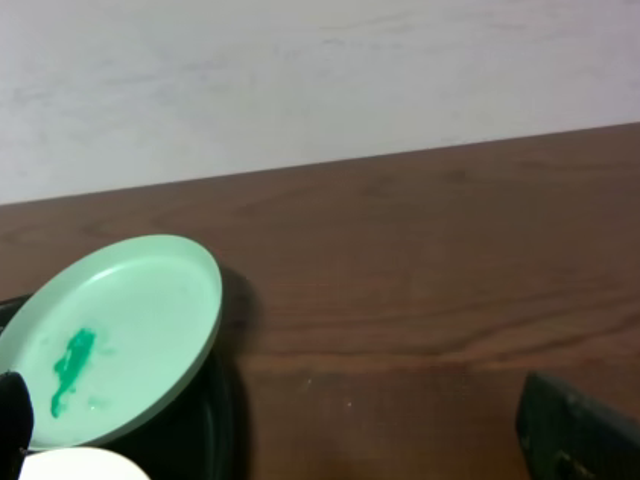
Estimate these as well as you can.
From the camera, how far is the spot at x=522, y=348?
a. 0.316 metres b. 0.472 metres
a.
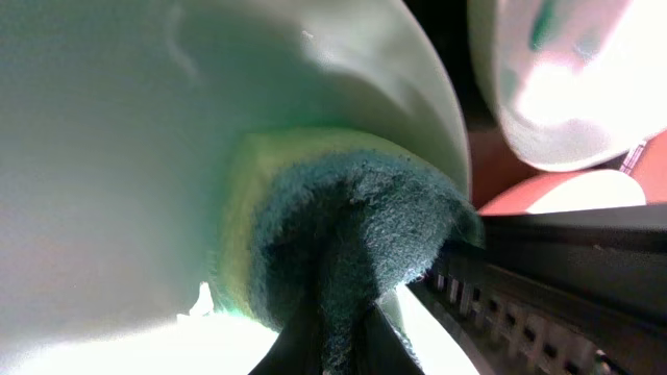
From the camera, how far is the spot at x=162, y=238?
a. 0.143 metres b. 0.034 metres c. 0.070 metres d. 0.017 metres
c.
